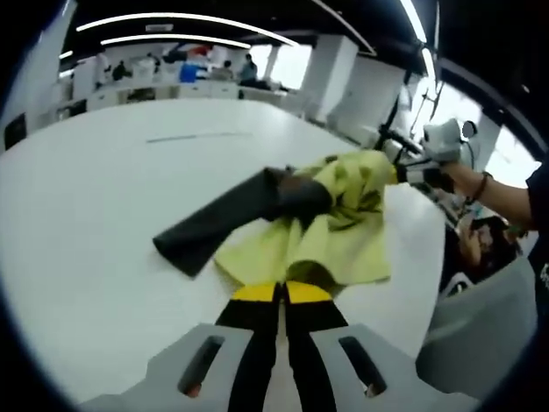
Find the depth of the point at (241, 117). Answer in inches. Maybe 24.7 inches.
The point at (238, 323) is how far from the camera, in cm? Approximately 6.5 centimetres.
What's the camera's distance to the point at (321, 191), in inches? The camera is 8.3 inches from the point at (321, 191).
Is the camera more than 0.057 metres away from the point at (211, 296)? yes
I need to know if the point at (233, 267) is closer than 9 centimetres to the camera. no
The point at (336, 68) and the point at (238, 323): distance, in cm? Roughly 459.3 centimetres.
